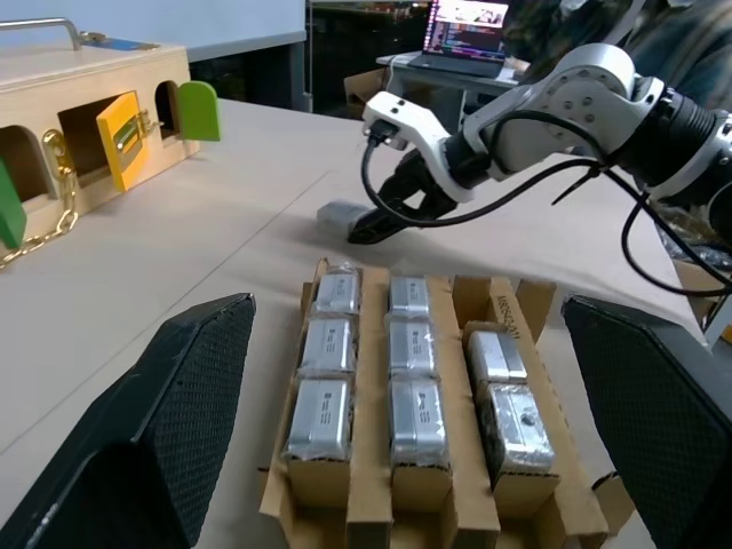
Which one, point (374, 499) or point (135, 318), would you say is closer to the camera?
point (374, 499)

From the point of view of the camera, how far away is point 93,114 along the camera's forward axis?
44.7 cm

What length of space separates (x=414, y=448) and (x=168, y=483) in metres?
0.147

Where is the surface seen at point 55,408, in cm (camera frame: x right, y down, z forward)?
(-17.9, 7.7, 25.8)

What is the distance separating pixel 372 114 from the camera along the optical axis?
355mm

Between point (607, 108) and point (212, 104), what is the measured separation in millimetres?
442

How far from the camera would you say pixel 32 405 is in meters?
0.260

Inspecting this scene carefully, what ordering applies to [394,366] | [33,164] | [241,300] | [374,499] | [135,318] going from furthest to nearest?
[33,164], [135,318], [394,366], [374,499], [241,300]

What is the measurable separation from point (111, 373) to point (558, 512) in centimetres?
26.3

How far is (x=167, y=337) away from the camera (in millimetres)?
72

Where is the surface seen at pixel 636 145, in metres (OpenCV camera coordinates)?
(0.180, -0.087, 0.293)

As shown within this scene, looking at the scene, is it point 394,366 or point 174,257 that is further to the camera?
point 174,257

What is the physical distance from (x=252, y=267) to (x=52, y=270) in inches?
6.45

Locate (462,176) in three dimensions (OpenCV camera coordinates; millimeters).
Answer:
(78, -80, 357)

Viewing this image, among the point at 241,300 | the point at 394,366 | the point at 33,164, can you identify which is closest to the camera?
the point at 241,300

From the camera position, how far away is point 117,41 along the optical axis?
520 millimetres

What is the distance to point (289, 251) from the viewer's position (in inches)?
16.45

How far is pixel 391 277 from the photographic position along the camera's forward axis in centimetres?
30.1

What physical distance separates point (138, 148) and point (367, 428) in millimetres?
407

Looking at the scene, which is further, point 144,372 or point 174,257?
point 174,257

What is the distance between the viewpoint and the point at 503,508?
20.5 cm

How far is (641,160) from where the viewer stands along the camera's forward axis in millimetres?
299

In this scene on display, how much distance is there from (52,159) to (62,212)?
0.047 m
